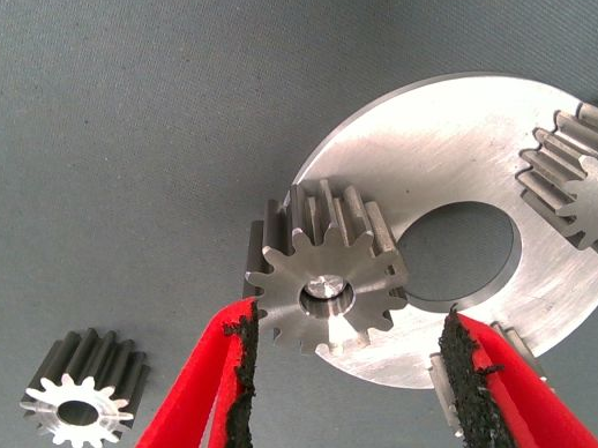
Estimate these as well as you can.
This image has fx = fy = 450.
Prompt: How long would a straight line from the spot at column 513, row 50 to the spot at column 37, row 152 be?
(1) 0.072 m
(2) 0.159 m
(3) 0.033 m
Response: 2

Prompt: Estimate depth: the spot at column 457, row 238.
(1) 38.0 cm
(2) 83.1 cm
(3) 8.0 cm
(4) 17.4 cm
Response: 4

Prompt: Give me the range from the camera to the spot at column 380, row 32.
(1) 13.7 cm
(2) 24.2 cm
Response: 1

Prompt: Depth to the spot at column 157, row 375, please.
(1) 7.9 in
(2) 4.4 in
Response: 1

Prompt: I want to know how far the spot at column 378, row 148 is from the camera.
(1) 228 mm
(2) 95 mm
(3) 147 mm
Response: 3

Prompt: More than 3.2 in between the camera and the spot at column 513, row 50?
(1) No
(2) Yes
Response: 2

